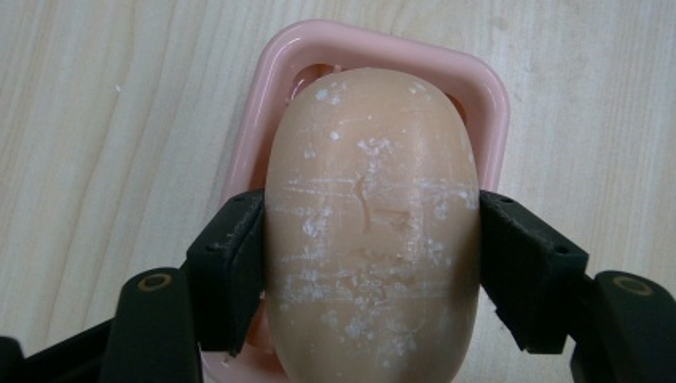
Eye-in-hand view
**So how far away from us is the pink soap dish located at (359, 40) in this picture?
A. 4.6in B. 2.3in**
A. 4.6in

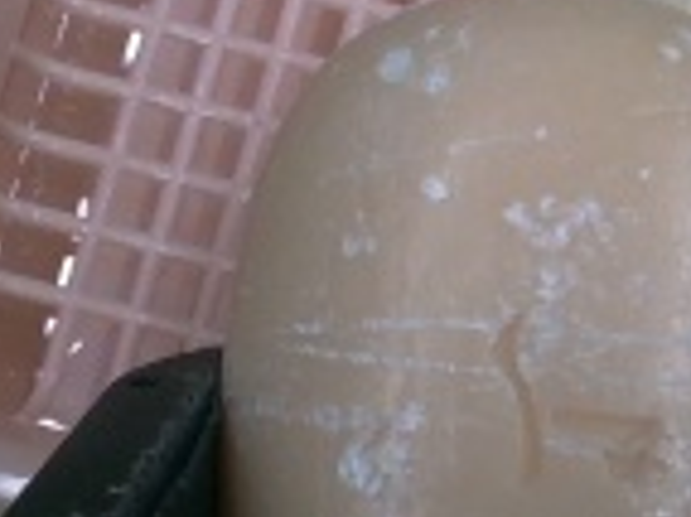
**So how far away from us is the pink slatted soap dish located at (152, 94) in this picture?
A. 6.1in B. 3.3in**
A. 6.1in

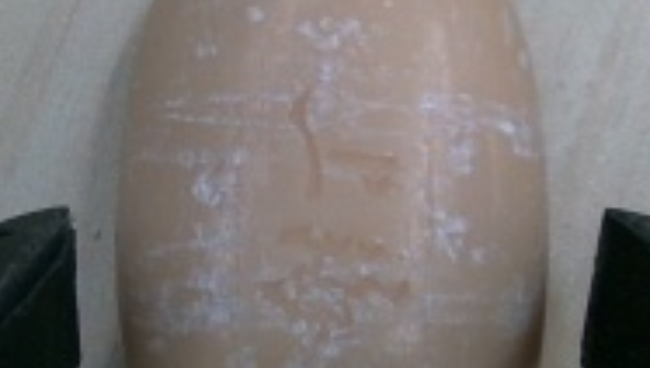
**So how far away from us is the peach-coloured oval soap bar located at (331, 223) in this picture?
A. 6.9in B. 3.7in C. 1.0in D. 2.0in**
B. 3.7in

